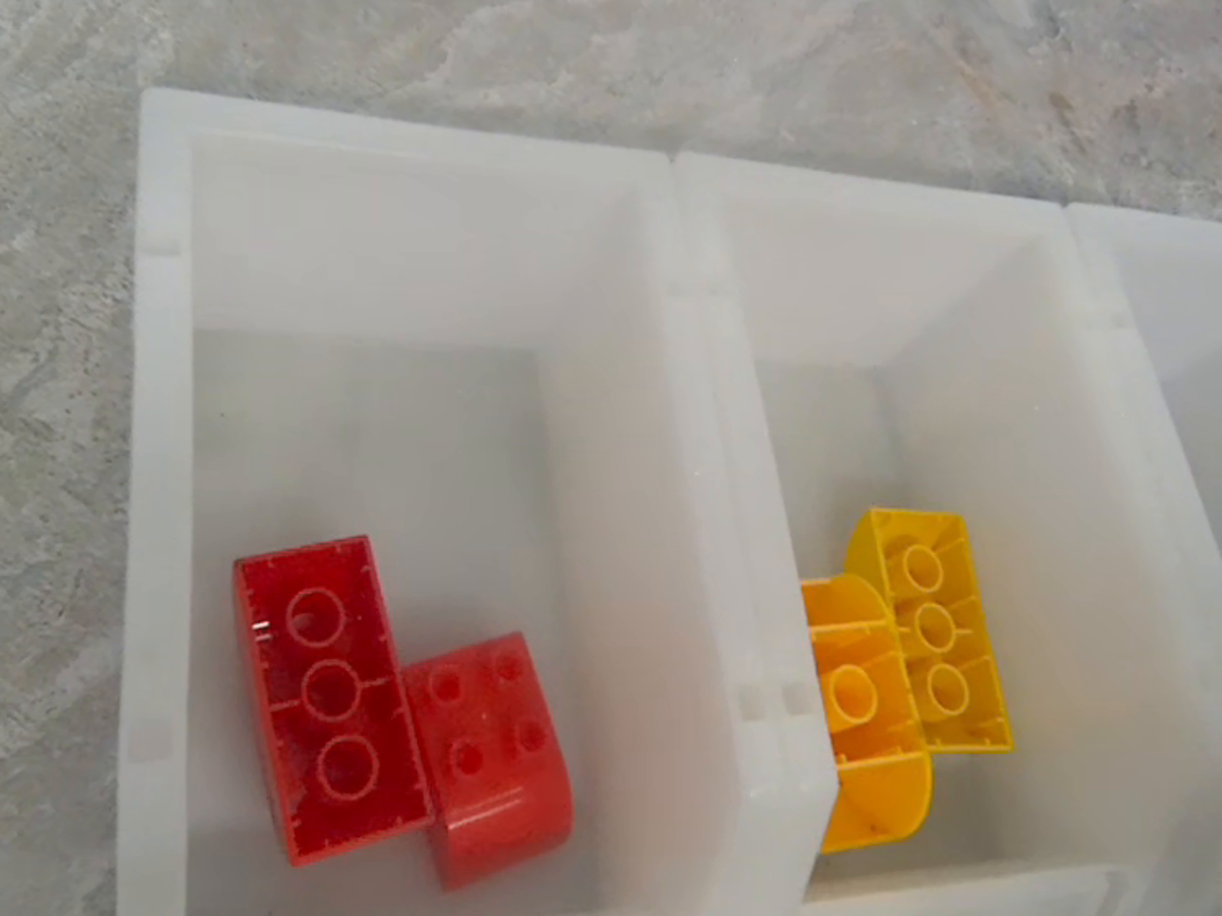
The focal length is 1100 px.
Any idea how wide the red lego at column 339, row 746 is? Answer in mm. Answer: Maybe 32 millimetres.
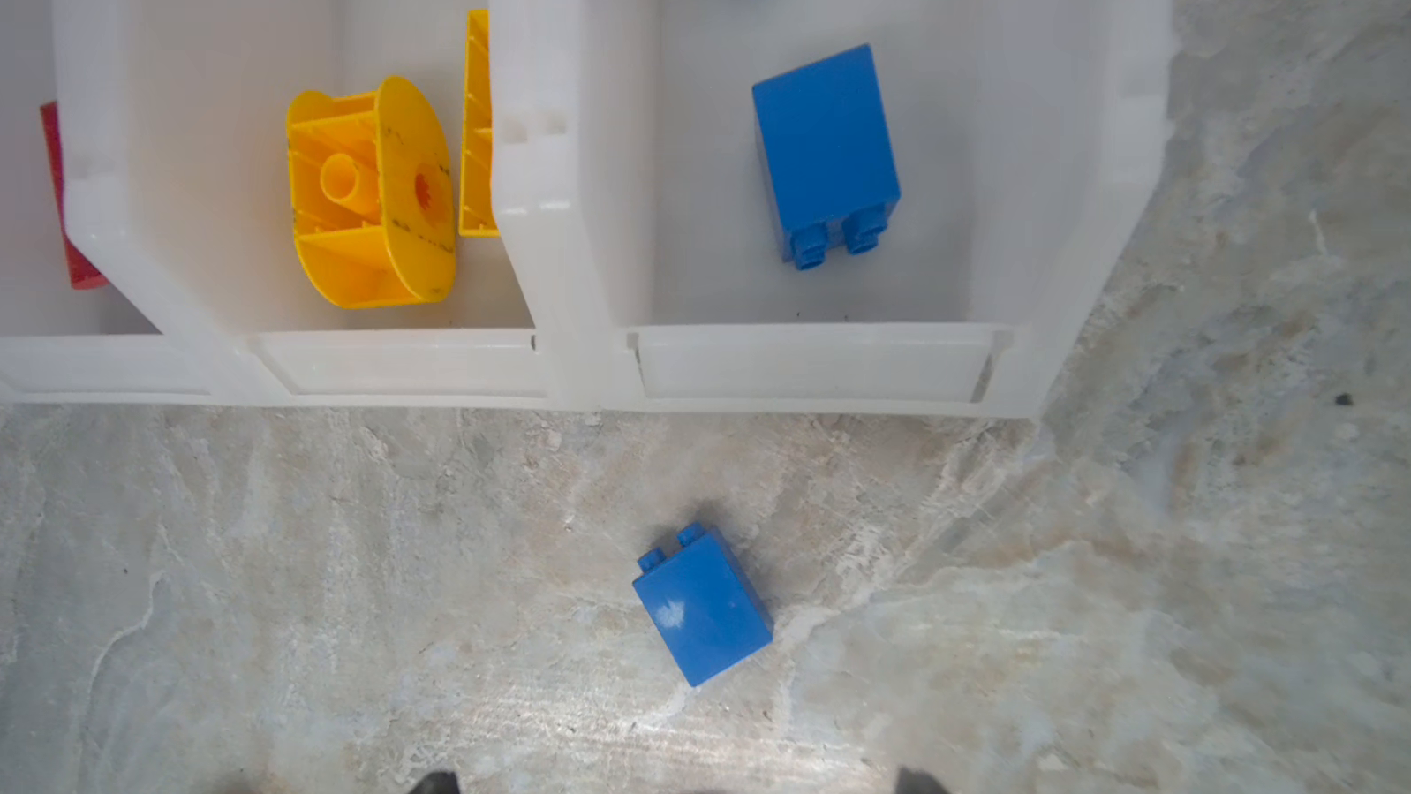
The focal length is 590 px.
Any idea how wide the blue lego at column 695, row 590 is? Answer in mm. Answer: Maybe 33 millimetres.
